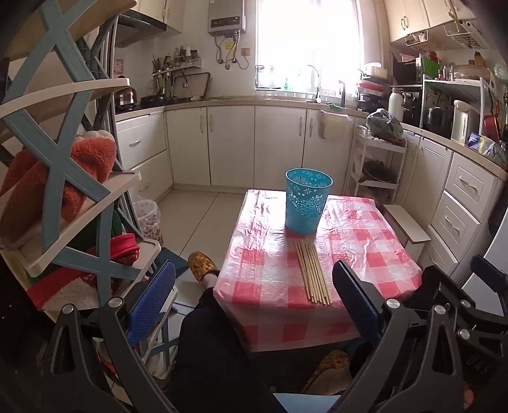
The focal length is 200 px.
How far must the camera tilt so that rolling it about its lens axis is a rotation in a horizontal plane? About 59°
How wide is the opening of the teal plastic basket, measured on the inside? About 125 mm
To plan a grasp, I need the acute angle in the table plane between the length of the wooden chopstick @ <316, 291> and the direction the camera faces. About 1°
